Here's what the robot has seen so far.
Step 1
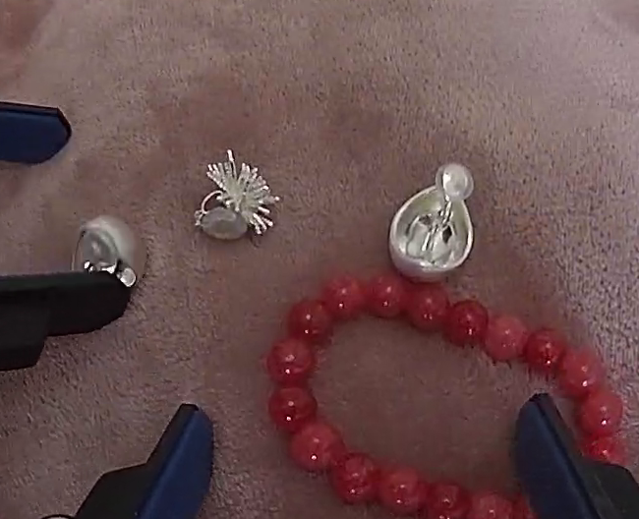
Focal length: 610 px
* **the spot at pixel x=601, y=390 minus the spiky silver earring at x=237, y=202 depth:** -21 millimetres.
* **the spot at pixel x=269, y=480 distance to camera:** 114 millimetres.
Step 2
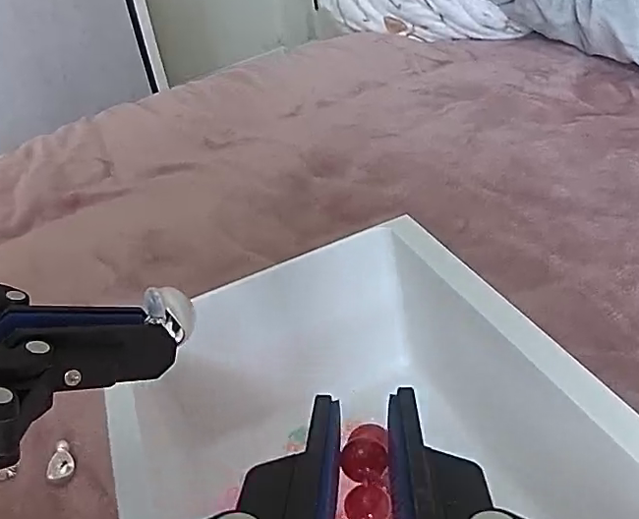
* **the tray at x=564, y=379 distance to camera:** 210 millimetres.
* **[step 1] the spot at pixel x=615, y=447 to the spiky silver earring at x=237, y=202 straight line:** 101 millimetres.
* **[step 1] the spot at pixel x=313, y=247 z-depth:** 140 millimetres.
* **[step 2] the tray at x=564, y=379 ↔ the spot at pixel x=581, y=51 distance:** 723 millimetres.
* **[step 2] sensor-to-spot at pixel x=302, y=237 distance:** 525 millimetres.
